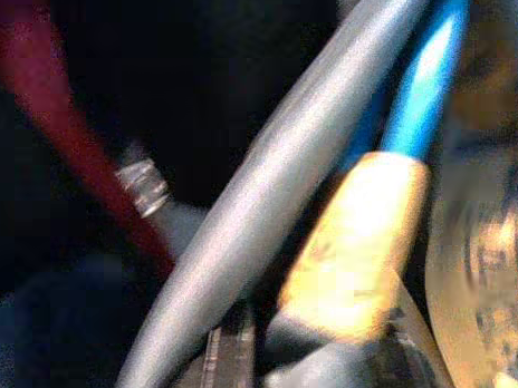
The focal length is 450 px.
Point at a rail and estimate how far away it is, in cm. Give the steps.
Position in the image: (276, 211)
Edges: (202, 223), (270, 262)
Size in pixels = √((270 − 202)² + (262 − 223)²) = 78 px
Real size ≈ 1.4 cm
Distance from the camera = focal length × real size / size in pixels = 450 × 1.4 / 78 = 8.1 cm
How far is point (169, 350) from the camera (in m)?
0.071
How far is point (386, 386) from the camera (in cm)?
6.8
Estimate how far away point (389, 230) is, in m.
0.079
